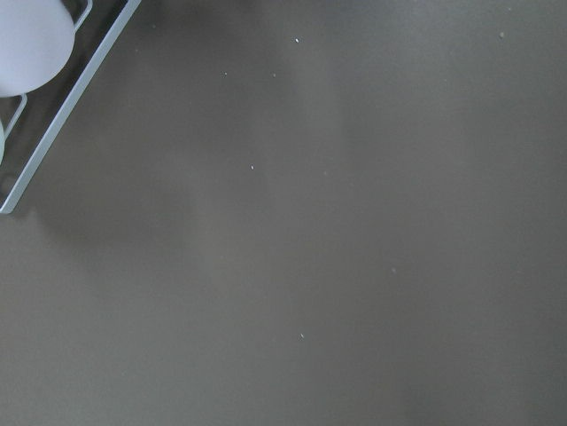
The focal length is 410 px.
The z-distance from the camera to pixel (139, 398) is 31.3 cm.
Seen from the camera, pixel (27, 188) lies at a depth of 30.9 cm.
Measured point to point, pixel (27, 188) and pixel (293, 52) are 22.9 cm apart.
